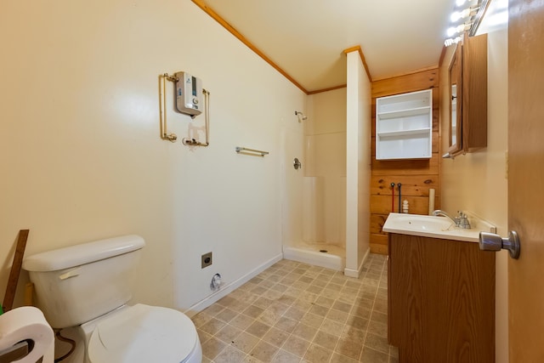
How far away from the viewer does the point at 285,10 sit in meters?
1.84

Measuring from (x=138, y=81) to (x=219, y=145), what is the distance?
2.42 ft

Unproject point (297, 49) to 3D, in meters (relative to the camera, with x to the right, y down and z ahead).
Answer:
(0.28, -1.41, 2.39)

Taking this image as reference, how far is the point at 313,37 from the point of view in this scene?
86.4 inches

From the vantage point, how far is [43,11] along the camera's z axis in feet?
3.30

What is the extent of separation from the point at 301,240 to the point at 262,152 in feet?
5.11

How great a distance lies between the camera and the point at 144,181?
1.39m

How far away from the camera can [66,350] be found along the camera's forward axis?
1.06 metres

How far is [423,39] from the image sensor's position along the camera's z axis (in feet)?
7.39

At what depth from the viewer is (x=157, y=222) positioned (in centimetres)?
146

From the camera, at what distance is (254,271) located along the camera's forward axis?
2.38 metres

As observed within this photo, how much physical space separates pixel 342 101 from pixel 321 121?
0.40 metres

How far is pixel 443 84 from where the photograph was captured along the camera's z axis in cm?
253

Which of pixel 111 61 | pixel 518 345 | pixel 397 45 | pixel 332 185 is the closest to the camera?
pixel 518 345

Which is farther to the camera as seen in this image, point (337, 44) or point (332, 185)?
point (332, 185)

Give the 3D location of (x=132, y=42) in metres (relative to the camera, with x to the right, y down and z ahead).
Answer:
(-0.83, -0.82, 1.32)

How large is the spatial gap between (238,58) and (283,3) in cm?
60

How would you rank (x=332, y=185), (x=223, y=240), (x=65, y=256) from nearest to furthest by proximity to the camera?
(x=65, y=256), (x=223, y=240), (x=332, y=185)

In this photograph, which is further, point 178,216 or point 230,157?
point 230,157

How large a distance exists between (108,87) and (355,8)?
191 cm

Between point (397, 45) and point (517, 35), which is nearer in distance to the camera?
point (517, 35)

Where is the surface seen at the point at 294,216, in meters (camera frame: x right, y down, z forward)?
(0.31, 0.49, 3.12)

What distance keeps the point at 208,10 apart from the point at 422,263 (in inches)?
91.3
